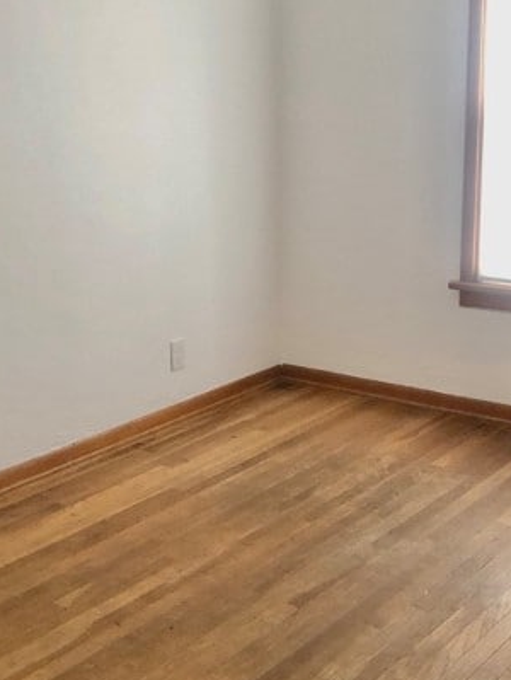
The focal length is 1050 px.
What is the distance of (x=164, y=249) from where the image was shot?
413 centimetres

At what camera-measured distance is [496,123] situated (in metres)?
4.09

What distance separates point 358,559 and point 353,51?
222cm

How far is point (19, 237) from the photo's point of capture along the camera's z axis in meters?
3.52

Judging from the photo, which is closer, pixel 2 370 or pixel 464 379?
pixel 2 370

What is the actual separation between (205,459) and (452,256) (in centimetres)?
132

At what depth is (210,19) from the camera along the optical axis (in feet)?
13.7

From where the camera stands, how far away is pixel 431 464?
3.85 m

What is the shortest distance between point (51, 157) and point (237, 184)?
108 centimetres

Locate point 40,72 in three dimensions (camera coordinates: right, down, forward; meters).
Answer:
(-0.73, -0.90, 3.49)

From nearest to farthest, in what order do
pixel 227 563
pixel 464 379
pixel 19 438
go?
pixel 227 563
pixel 19 438
pixel 464 379

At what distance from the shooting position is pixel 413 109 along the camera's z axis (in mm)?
4243

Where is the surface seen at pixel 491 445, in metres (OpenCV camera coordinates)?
(0.90, 0.40, 4.05)

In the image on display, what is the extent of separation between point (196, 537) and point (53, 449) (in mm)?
794

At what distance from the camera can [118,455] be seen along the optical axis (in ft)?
13.0

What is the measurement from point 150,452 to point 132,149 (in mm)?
1148

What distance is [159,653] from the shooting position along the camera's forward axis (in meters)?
2.60

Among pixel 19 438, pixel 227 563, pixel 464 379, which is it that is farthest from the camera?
pixel 464 379

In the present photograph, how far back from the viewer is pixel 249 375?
4.73m

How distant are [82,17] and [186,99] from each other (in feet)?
2.07

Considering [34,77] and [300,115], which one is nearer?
[34,77]

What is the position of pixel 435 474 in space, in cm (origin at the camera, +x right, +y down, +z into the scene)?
(64, 48, 375)

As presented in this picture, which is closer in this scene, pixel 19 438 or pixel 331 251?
pixel 19 438
